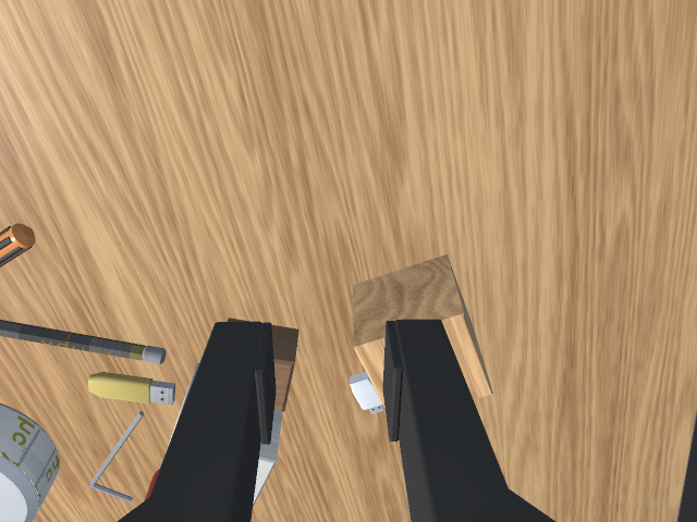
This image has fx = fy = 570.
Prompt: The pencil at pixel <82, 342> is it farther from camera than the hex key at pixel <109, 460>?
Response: No

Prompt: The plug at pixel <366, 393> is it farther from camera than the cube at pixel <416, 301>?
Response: Yes

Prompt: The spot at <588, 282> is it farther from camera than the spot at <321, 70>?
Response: Yes

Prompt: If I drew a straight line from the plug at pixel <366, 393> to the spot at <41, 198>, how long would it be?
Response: About 18.0 centimeters

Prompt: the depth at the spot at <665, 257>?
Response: About 26.3 centimeters

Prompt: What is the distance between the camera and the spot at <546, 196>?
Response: About 24.7 centimeters

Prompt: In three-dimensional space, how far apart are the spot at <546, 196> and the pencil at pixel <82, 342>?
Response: About 23.1 centimeters

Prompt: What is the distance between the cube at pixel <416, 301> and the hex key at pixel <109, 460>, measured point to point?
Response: About 21.7 centimeters

